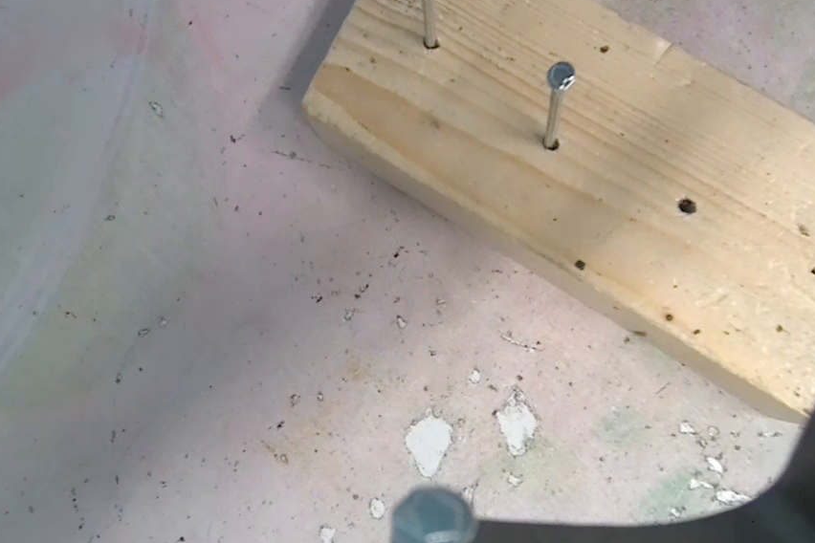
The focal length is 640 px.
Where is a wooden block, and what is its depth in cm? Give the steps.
Position in the image: (696, 213)
Opposite edges: (544, 273), (672, 46)
Apparent size = √((672 - 544)² + (273 - 46)²) = 261 px
Physical size ≈ 8.2 cm
Depth = focal length × physical size / apparent size = 640 × 8.2 / 261 = 20.1 cm
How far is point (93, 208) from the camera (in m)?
0.27
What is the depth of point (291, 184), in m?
0.26
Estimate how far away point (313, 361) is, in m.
0.26
